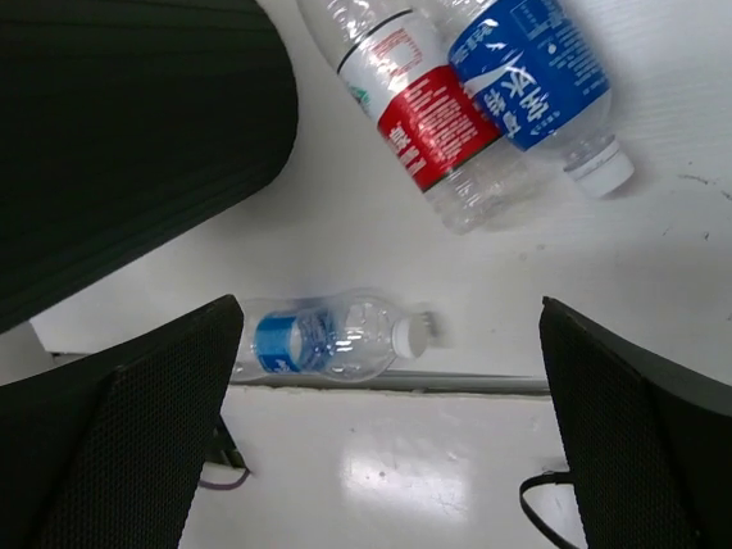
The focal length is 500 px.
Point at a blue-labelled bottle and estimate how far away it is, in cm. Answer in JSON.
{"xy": [522, 58], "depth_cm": 24.6}
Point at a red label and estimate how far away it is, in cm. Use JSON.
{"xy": [433, 128], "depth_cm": 28.2}
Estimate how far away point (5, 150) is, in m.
0.201
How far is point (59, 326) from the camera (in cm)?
70.4
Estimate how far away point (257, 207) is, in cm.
44.8
